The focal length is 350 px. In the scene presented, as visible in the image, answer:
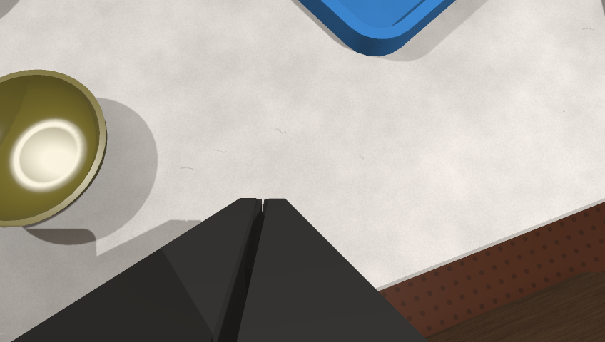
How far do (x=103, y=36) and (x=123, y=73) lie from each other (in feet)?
0.092

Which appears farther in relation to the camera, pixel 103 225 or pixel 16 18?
pixel 16 18

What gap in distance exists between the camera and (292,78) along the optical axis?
0.201m

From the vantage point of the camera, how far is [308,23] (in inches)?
8.26

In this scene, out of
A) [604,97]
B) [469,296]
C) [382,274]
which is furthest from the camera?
[469,296]

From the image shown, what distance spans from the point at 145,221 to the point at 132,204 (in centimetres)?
1.2

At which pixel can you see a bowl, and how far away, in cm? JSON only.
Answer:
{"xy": [46, 144], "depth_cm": 18.7}

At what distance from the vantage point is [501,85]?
0.656 feet

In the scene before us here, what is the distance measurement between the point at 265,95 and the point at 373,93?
6.1cm

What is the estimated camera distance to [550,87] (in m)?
0.200

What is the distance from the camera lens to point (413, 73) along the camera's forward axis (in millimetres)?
202

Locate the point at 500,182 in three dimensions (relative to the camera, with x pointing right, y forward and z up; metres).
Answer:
(0.106, 0.186, -0.006)

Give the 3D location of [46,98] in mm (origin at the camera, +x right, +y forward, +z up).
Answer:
(-138, 188, 39)

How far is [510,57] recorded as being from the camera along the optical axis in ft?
0.670

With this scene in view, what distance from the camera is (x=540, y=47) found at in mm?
206

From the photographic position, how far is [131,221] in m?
0.182

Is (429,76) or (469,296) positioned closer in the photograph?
(429,76)

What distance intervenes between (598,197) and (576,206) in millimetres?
14
